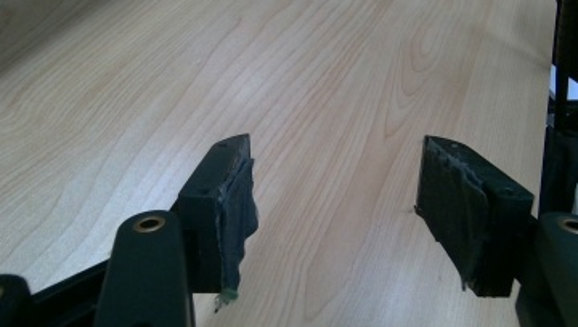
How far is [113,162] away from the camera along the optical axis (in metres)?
0.176

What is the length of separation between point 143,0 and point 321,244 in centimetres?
18.9

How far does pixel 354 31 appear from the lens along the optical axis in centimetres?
27.1

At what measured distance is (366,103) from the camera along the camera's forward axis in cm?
24.3

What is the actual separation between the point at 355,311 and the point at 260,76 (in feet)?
0.494

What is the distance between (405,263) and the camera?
0.200 metres

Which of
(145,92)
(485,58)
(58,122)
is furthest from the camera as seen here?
(485,58)

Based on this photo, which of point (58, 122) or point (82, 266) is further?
point (58, 122)

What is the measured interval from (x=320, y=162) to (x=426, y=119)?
99 millimetres

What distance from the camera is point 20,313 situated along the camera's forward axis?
53 millimetres

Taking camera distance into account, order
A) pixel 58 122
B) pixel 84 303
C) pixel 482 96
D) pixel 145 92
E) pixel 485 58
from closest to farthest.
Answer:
pixel 84 303 < pixel 58 122 < pixel 145 92 < pixel 482 96 < pixel 485 58

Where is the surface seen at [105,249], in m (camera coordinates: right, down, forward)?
(-0.082, 0.038, 0.159)

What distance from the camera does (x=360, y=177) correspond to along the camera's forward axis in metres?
0.215

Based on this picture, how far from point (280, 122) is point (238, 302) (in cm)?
10.5

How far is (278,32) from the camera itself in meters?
0.247

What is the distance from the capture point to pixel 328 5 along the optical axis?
0.275 meters

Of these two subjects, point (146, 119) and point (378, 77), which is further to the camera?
point (378, 77)

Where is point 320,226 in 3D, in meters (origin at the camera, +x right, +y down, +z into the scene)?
(0.018, 0.035, 0.194)

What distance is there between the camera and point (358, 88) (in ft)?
0.808

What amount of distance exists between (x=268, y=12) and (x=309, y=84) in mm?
66

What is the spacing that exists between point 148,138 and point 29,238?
0.067m

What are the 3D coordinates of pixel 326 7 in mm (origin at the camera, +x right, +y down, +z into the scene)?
(30, -125, 274)

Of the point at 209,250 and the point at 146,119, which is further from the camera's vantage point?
the point at 146,119
